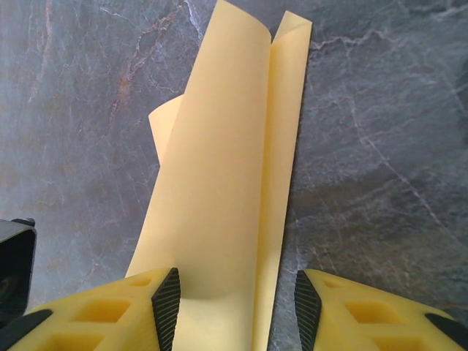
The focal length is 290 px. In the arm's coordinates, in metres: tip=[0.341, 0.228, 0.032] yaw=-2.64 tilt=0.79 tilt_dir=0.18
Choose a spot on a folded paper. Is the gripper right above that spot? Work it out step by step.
Folded paper: pixel (227, 182)
Going straight down, the gripper lands at: (251, 272)
Error right in the picture ≈ -0.010 m
Error up in the picture ≈ 0.030 m
Picture right, in the arm's axes = (cos(yaw), sin(yaw)) = (cos(-2.64), sin(-2.64)) = (-0.877, -0.481)
Picture up, in the arm's axes = (-sin(yaw), cos(yaw)) = (0.481, -0.877)
Move = error right · picture right + error up · picture up = -0.010 · (-0.877, -0.481) + 0.030 · (0.481, -0.877) = (0.023, -0.021) m
New position = tip + move = (0.341, 0.228) + (0.023, -0.021) = (0.364, 0.207) m
Length of the move = √(0.023² + (-0.021)²) = 0.031 m
Lined up (within 0.02 m)? 0.031 ≥ 0.02, so no
